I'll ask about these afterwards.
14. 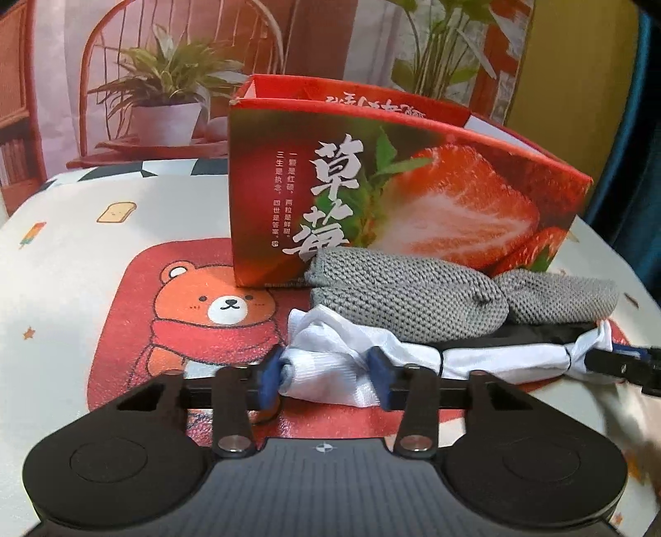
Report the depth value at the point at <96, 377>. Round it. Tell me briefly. The camera depth at the point at <96, 377> is 14 centimetres.
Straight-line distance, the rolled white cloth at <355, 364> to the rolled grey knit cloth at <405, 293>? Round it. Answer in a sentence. The straight-line distance between the rolled white cloth at <355, 364> and the rolled grey knit cloth at <405, 293> is 5 centimetres.
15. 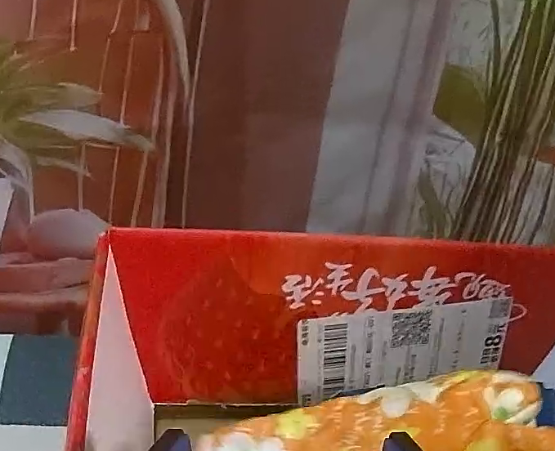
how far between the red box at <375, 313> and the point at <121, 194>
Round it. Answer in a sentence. The distance of the red box at <375, 313> from the point at <121, 194> is about 26 centimetres.
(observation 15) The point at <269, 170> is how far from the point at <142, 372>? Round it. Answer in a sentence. The Euclidean distance from the point at <142, 372> to the point at <269, 170> measures 24 centimetres.
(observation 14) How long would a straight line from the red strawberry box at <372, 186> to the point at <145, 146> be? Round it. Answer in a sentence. The actual distance between the red strawberry box at <372, 186> and the point at <145, 146> is close to 53 centimetres.
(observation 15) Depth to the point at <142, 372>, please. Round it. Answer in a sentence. The camera sees the point at <142, 372> at a depth of 33 centimetres.
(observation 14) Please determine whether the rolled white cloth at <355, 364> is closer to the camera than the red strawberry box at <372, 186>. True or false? True
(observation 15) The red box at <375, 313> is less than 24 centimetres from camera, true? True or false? False
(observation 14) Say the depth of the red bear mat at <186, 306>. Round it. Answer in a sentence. The estimated depth of the red bear mat at <186, 306> from the camera is 19 centimetres.
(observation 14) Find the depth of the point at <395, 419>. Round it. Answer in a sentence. The camera sees the point at <395, 419> at a depth of 15 centimetres.
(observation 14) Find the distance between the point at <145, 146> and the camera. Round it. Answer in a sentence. The point at <145, 146> has a depth from the camera of 49 centimetres.
